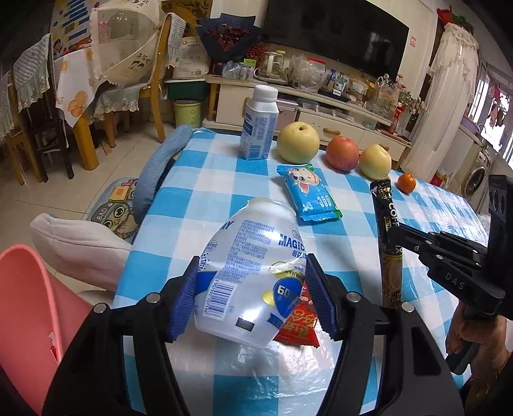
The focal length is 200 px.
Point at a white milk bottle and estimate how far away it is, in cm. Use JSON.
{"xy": [260, 128], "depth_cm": 30.9}
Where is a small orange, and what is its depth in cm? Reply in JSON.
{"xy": [406, 183], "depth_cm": 37.1}
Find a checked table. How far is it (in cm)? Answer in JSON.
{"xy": [321, 368], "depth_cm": 13.0}
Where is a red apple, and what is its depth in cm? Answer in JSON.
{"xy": [342, 153], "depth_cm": 35.2}
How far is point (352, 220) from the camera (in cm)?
28.2
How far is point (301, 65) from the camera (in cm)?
98.4
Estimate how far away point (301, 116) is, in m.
1.219
